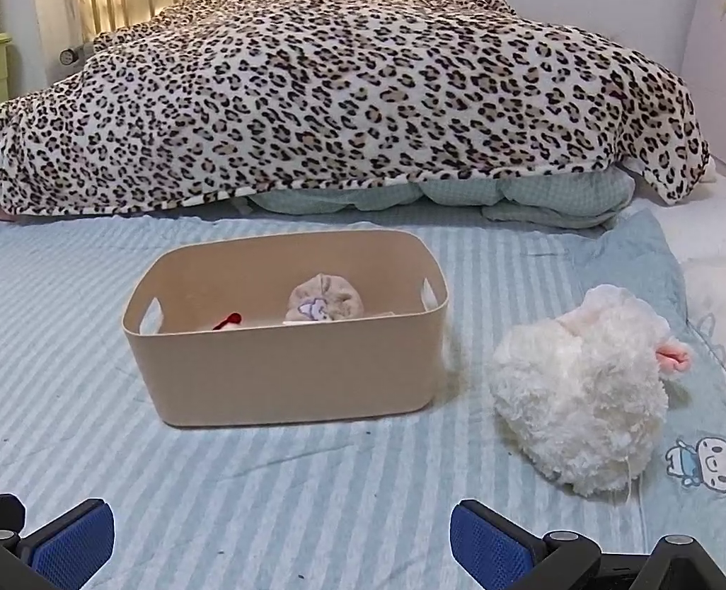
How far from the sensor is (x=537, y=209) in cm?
89.7

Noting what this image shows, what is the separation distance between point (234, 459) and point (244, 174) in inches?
22.57

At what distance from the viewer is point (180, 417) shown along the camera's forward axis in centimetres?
46.3

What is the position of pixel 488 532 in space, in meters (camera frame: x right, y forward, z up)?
(0.030, 0.109, -0.052)

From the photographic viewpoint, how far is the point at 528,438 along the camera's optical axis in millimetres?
411

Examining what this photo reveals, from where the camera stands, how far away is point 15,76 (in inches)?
55.82

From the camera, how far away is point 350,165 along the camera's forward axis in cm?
85.2

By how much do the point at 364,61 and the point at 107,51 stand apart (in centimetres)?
60.1

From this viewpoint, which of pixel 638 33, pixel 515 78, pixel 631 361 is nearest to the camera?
pixel 631 361

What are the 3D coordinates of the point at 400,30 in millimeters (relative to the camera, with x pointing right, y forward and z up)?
(76, 829, 455)

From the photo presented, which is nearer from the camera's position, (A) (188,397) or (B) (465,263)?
(A) (188,397)

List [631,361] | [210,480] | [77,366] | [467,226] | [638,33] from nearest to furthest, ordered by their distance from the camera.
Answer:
[631,361]
[210,480]
[77,366]
[467,226]
[638,33]

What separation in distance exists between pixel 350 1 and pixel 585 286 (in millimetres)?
692

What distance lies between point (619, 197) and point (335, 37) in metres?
0.55

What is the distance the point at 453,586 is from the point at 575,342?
227 millimetres

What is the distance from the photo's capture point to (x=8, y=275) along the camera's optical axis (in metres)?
0.76

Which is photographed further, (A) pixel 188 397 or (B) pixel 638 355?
(A) pixel 188 397

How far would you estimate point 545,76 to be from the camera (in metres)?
0.76

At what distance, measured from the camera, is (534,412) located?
0.40 m

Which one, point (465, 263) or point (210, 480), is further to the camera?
point (465, 263)

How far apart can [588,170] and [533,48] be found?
0.21 m

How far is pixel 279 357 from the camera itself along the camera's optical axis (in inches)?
16.94

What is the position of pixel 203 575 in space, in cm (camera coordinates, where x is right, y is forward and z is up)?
(-11.3, 33.1, -20.1)
